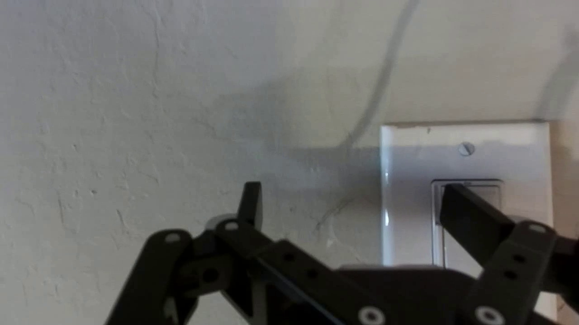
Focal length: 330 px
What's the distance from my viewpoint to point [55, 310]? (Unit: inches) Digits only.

7.5

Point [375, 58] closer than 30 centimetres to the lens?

Yes.

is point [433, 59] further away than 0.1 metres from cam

Yes.

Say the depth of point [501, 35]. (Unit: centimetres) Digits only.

16.5

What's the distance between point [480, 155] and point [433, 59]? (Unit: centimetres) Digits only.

5.3

